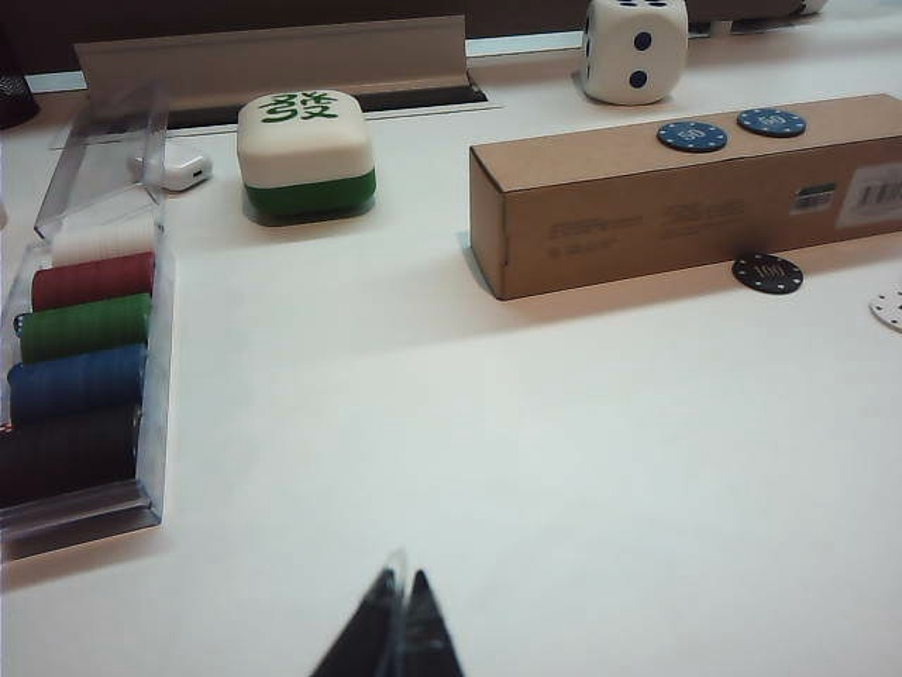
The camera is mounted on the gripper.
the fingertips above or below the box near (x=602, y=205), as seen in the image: below
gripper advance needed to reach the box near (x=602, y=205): 27.4 cm
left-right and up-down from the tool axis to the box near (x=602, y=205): 8.2 cm to the right / 2.4 cm down
